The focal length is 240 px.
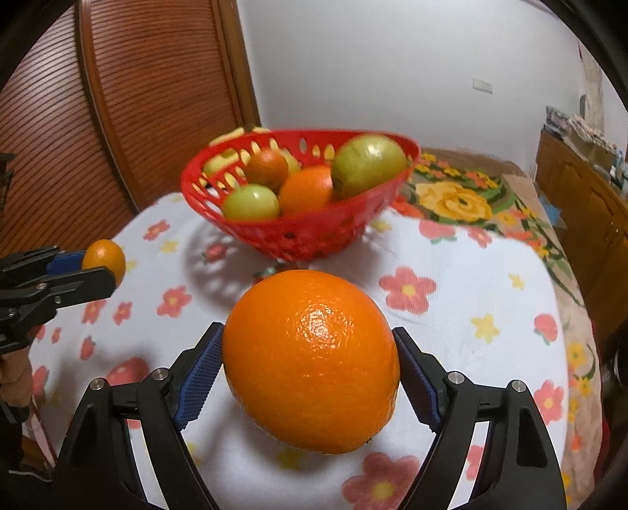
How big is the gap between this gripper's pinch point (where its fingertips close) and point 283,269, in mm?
121

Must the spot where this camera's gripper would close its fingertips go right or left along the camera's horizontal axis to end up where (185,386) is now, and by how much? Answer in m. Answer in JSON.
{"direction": "left", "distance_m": 0.042}

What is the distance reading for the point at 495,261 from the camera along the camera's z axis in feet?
0.69

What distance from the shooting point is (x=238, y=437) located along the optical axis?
13.2 centimetres

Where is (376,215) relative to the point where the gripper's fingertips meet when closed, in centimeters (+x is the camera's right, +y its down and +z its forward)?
(5.5, -7.2, 5.8)

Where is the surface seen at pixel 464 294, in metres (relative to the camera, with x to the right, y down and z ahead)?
(0.148, 0.032, 0.191)

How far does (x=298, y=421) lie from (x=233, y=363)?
0.111ft

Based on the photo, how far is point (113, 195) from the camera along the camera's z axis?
2.051ft

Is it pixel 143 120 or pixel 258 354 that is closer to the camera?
pixel 258 354

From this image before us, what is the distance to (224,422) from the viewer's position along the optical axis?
5.54 inches

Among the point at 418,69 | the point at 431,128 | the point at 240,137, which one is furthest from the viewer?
the point at 431,128

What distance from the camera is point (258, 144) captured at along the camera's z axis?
31.0 centimetres

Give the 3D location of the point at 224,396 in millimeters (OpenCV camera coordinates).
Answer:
(-63, 104, 157)

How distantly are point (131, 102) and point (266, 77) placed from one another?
1599mm

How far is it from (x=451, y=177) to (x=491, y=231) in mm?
379

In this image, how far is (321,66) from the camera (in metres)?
1.48

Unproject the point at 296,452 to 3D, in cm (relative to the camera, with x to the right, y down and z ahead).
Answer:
(-0.7, 12.8, 12.3)

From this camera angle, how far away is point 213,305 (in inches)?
8.74

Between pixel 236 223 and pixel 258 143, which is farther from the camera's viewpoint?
pixel 258 143

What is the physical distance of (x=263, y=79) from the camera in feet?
5.61

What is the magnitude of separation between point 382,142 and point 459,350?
0.17 meters

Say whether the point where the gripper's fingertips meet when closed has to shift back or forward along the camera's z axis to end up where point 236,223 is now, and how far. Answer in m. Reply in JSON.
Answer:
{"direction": "forward", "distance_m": 0.028}

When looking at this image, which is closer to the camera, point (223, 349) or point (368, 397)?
point (368, 397)

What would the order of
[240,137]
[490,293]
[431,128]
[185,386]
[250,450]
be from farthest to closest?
[431,128] → [240,137] → [490,293] → [250,450] → [185,386]

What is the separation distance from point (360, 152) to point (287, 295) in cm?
12.3

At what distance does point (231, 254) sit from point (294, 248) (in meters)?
0.11

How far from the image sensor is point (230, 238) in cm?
29.5
